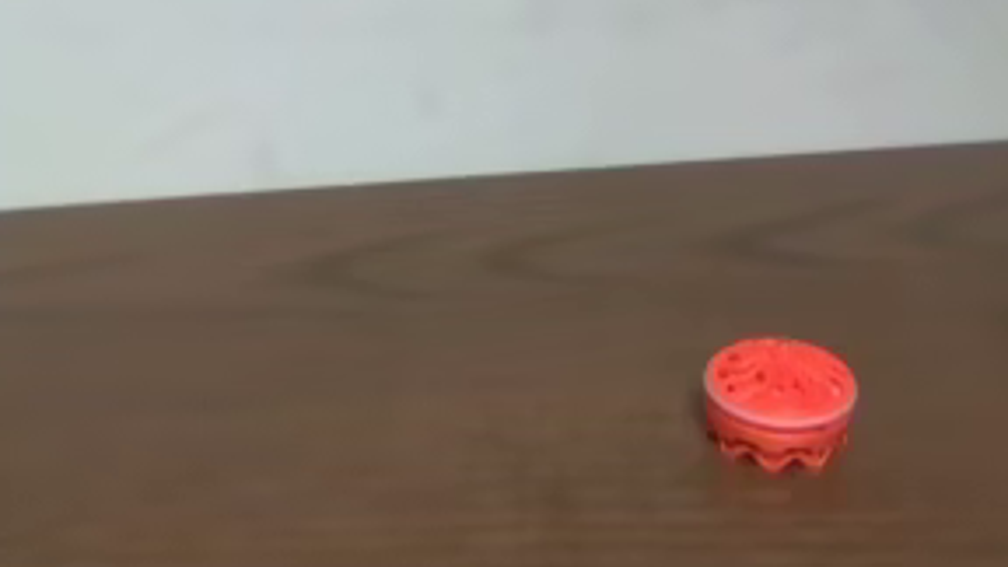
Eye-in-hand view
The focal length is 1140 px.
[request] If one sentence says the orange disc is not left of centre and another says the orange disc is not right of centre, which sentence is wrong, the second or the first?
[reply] the second
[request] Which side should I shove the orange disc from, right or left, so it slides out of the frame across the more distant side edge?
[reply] right
